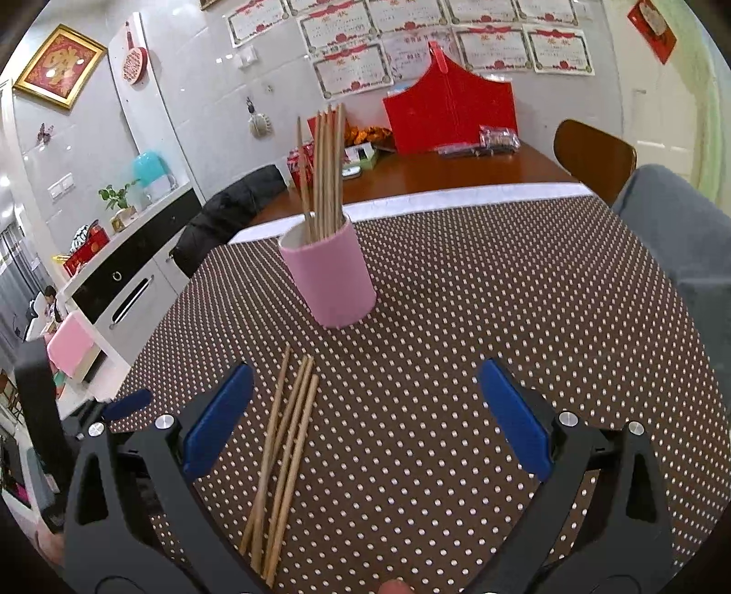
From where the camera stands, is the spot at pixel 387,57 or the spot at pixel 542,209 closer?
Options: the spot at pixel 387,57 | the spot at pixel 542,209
the spot at pixel 542,209
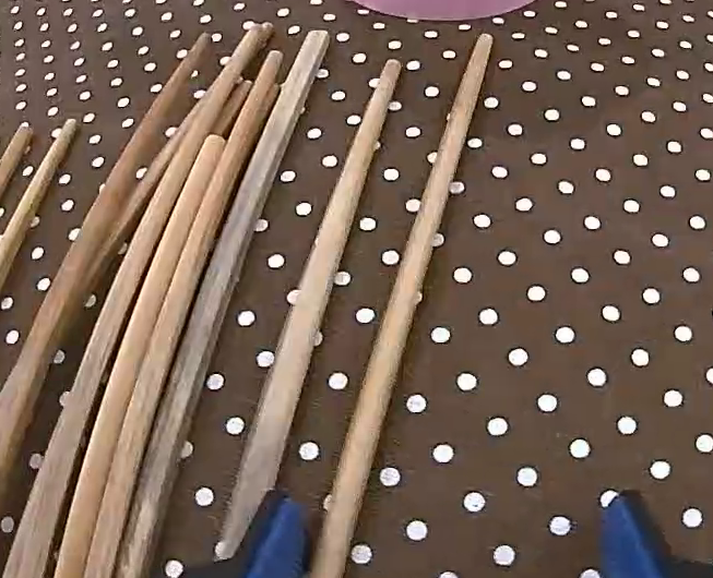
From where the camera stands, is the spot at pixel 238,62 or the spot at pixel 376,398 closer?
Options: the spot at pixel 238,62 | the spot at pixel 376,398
the spot at pixel 376,398
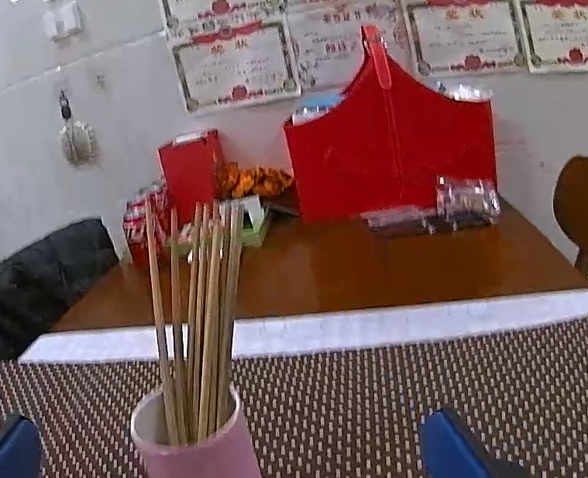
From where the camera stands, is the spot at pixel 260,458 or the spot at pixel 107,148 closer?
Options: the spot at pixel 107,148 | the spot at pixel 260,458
the spot at pixel 260,458
